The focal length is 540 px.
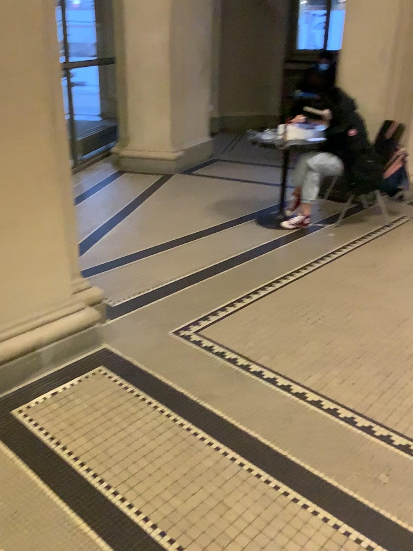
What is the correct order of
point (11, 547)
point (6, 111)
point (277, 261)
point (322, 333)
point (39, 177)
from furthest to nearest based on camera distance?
point (277, 261) → point (322, 333) → point (39, 177) → point (6, 111) → point (11, 547)

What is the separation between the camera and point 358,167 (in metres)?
4.41

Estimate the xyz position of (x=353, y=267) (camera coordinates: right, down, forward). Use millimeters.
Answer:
(1023, -58, 3800)

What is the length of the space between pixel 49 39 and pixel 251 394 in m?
1.74

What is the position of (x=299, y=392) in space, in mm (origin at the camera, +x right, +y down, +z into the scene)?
(423, 529, 2461)

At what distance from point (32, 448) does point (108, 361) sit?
638 mm

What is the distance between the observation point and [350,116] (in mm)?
4268

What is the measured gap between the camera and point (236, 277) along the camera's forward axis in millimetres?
3611

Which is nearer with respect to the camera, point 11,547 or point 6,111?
point 11,547

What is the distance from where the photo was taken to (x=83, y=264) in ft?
12.2

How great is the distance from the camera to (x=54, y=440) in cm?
212

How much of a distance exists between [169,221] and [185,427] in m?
2.67

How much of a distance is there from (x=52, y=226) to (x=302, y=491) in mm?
1546

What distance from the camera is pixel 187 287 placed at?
3447 mm

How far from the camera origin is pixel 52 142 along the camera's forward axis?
2.35 metres

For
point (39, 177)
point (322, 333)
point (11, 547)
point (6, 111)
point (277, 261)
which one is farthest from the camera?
point (277, 261)

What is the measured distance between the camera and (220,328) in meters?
2.98

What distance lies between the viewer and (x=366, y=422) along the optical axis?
2274 millimetres

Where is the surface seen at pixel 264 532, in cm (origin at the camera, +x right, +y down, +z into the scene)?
(19, 83, 176)

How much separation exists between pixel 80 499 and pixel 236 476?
0.56 metres

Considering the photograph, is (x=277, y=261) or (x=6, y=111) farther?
(x=277, y=261)

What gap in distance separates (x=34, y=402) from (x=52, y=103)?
129 cm

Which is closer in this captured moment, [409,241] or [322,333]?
[322,333]
